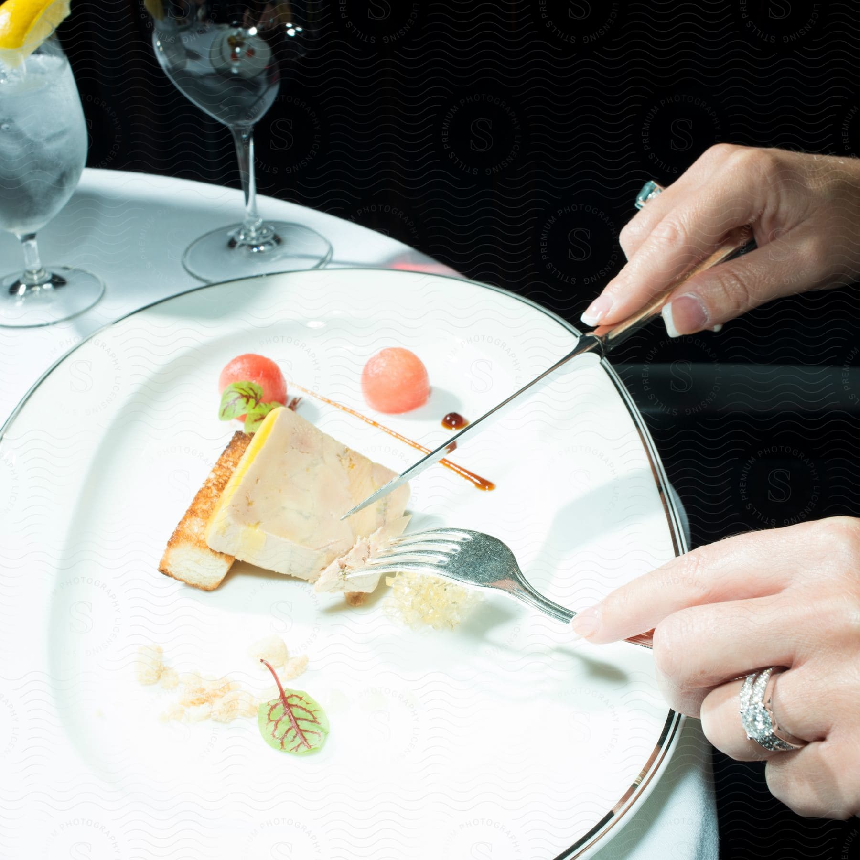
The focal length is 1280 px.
Edge to edge, how wide is the toasted bread slice?
(A) 0.9 in
(B) 0.4 in
(A)
In the real world, how wide is the melon ball near <256, 375>?
(A) 2.3 in
(B) 1.0 in
(B)
What's the z-distance of the melon ball near <256, 375> from the camera?
(A) 40.5 in
(B) 10.5 in
(C) 20.6 in
(D) 5.3 in
(C)
